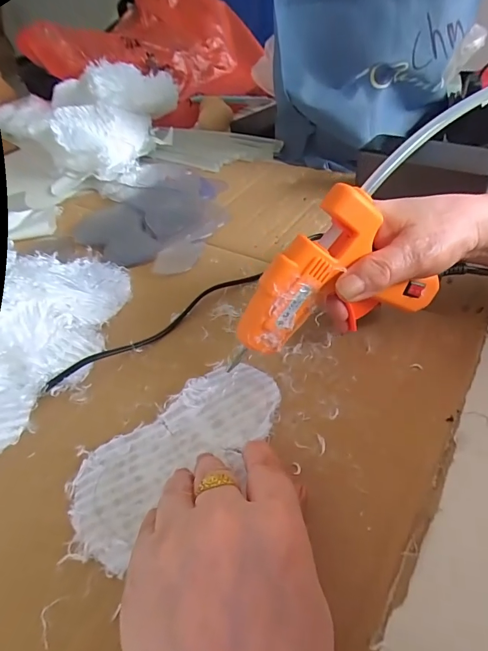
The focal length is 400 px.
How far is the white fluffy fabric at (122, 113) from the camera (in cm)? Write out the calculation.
Endpoints: (51, 106), (176, 106)
Real span ≈ 18.5 cm
Span in the image = 176 - 51 = 125 px
Depth = focal length × real span / span in the image = 400 × 18.5 / 125 = 59.2 cm
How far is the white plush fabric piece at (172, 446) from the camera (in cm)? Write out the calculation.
Endpoints: (72, 547), (278, 388)
Real span ≈ 15.9 cm
Span in the image = √((278 - 72)² + (547 - 388)²) = 260 px
Depth = focal length × real span / span in the image = 400 × 15.9 / 260 = 24.5 cm
